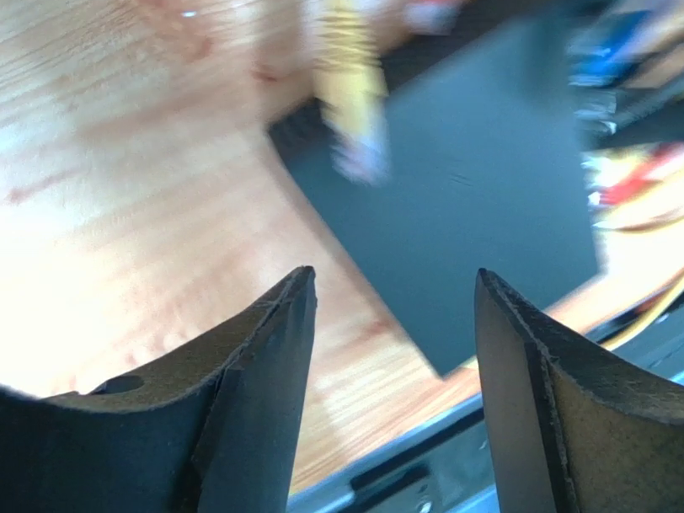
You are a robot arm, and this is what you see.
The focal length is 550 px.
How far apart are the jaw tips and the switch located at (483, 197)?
7.3 cm
